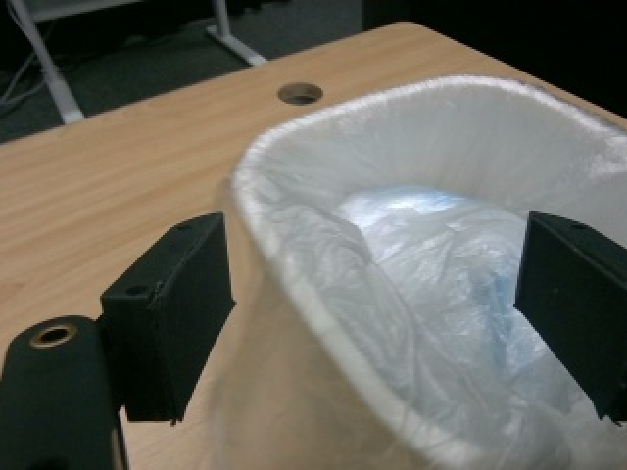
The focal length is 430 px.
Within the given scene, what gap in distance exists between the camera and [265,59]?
1.917 metres

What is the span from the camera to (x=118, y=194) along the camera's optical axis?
35.9 cm

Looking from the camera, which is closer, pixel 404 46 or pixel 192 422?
pixel 192 422

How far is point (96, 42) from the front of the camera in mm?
1984

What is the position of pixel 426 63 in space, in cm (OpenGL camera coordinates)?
(13.9, 21.1, -51.3)

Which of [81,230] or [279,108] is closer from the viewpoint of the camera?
[81,230]

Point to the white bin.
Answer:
(318, 324)

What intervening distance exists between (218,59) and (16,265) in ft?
6.121

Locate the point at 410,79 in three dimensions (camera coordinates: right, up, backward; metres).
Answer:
(0.113, 0.181, -0.488)

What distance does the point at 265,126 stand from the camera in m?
0.426

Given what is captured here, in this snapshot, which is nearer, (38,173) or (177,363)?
(177,363)

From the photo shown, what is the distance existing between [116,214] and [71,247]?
0.041m

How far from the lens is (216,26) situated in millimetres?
2092

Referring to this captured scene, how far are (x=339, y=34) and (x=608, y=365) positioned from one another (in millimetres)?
2270

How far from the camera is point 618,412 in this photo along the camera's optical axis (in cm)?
7.0

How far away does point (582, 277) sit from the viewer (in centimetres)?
7.8

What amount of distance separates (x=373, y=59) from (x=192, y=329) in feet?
1.669

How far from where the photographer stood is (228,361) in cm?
24.7
